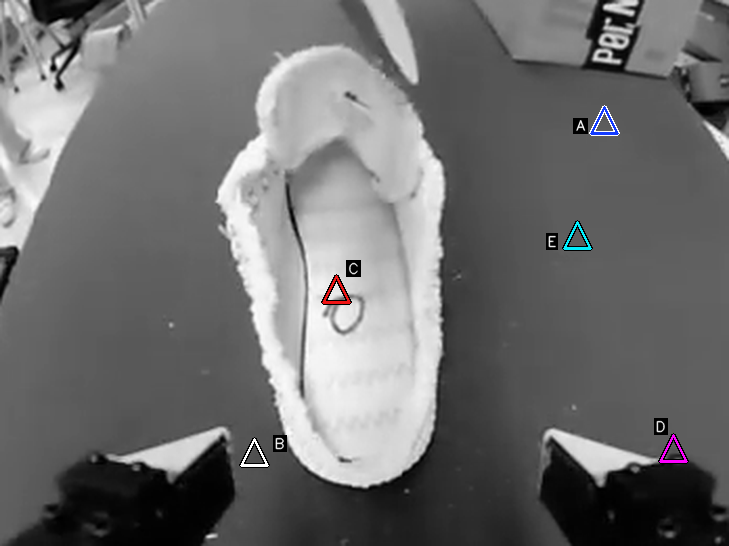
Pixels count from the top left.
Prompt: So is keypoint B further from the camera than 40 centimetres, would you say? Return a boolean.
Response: false

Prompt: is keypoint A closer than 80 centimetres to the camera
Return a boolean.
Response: true

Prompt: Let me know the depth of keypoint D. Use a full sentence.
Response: The camera depth at keypoint D is 20.1 centimetres.

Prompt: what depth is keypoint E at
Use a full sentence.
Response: The z-distance from the camera to keypoint E is 28.4 centimetres.

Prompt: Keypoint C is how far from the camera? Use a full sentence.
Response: The distance from the camera to keypoint C is 25.4 centimetres.

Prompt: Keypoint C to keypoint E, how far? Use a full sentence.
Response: Taking depth into account, keypoint C and keypoint E are 17.3 centimetres apart.

